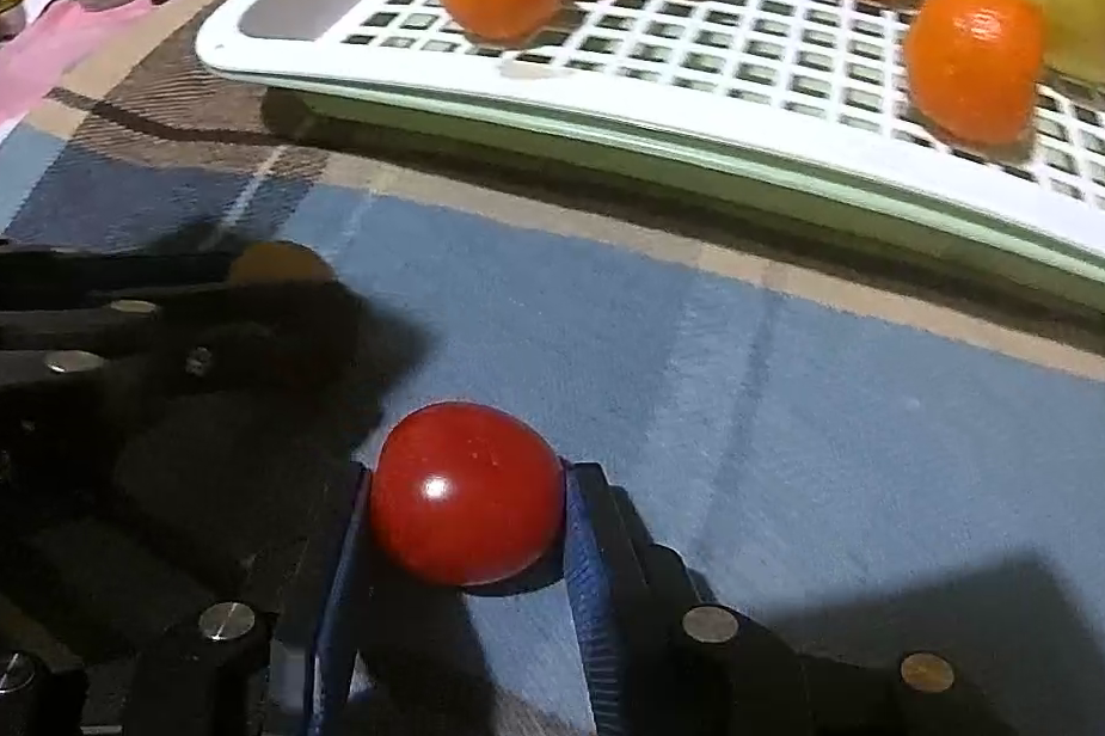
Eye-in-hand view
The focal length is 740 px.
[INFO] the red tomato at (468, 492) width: 1.2 inches
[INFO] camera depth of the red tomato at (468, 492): 4.1 inches
